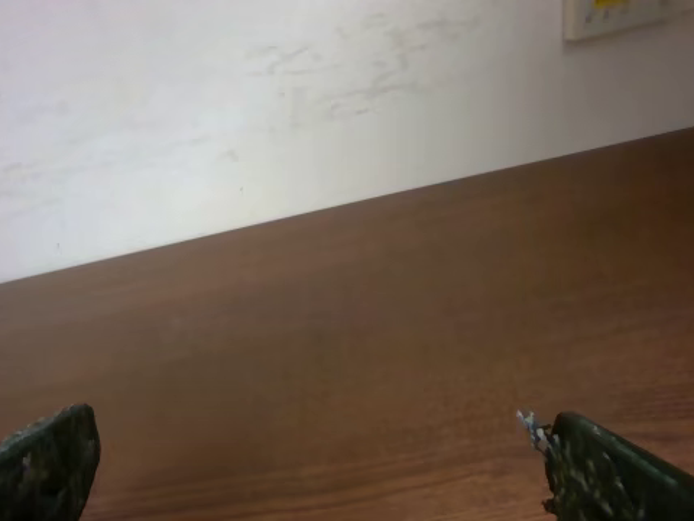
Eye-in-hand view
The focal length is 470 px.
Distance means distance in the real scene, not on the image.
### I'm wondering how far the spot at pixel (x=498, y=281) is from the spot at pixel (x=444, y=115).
26.3 centimetres

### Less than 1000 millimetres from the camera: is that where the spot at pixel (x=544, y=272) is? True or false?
true

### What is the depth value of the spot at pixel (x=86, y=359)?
43.7 centimetres

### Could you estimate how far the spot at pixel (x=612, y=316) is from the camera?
35.6 centimetres

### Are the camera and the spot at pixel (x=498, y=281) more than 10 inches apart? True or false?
true

